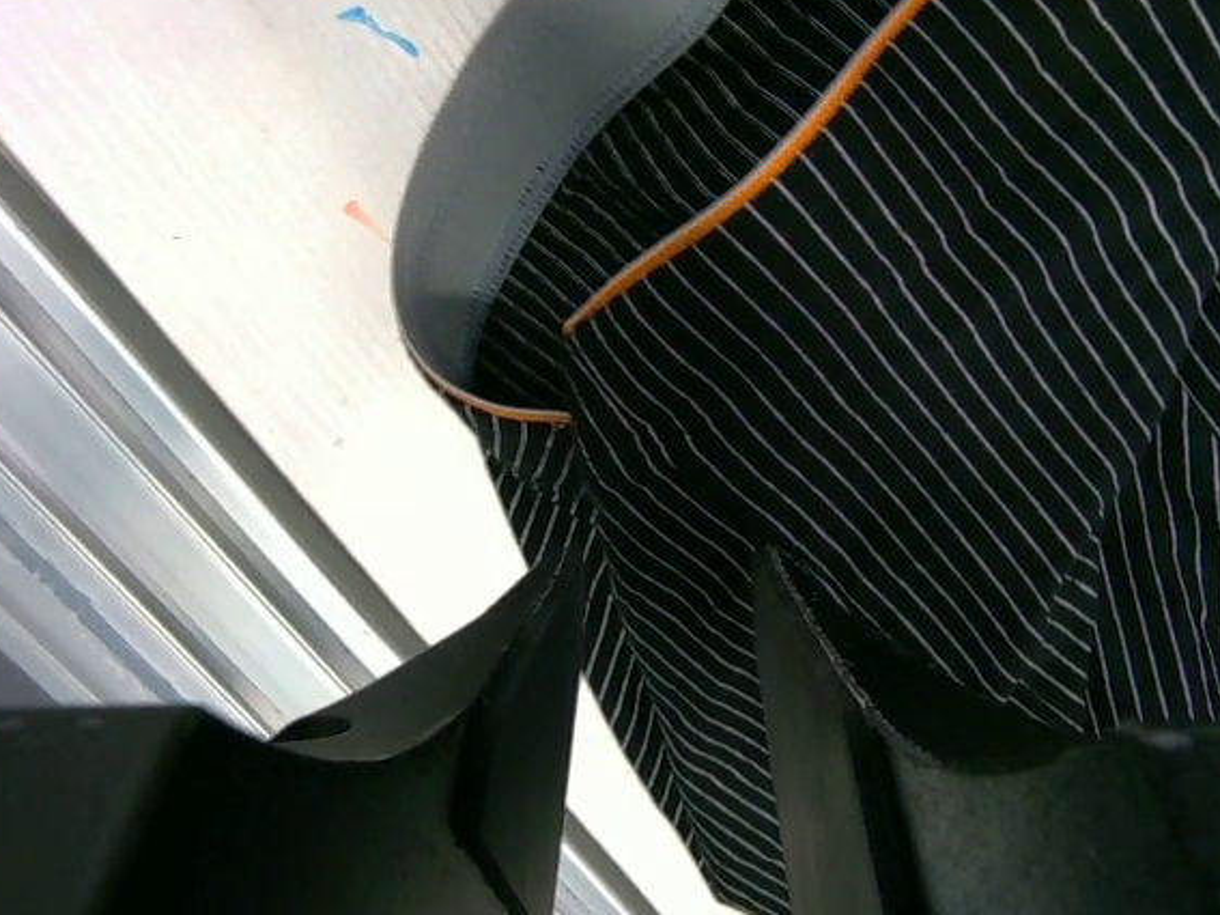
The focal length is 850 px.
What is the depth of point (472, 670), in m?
0.09
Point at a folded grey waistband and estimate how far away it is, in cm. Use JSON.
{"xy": [485, 160], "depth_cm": 16.5}
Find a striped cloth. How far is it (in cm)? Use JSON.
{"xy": [934, 248], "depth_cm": 15.3}
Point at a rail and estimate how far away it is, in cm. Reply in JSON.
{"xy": [100, 463], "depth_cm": 19.9}
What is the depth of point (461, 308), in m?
0.17
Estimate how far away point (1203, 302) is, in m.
0.17
